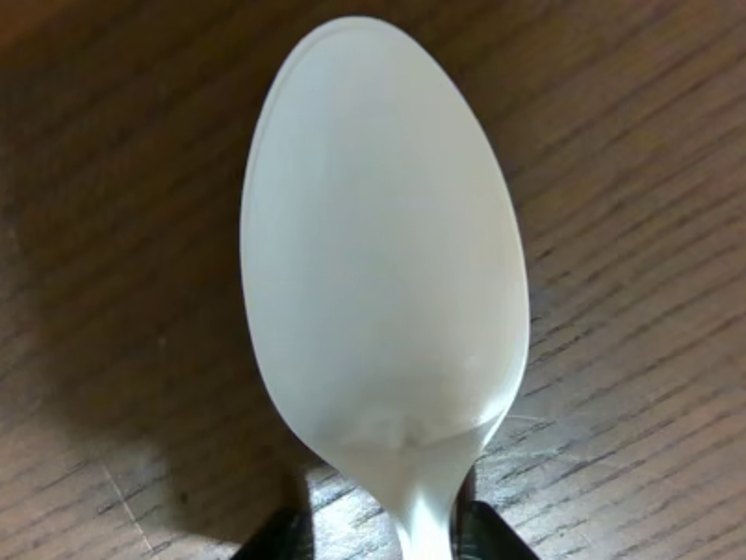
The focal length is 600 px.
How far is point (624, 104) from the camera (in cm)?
7.7
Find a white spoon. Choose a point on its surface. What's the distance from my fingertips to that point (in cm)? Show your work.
Where the fingertips would meet: at (373, 552), depth ~ 9.5 cm
White spoon: at (383, 262), depth ~ 7.8 cm
Ahead = object depth - fingertip depth = 7.8 - 9.5 = -1.7 cm
Right of the fingertips ~ 0.1 cm
Down from the fingertips ~ -4.4 cm
Straight-line distance = sqrt(ahead**2 + right**2 + down**2) = sqrt((-1.7)**2 + 0.1**2 + (-4.4)**2) = 4.7 cm
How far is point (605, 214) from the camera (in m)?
0.082
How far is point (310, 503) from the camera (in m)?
0.094
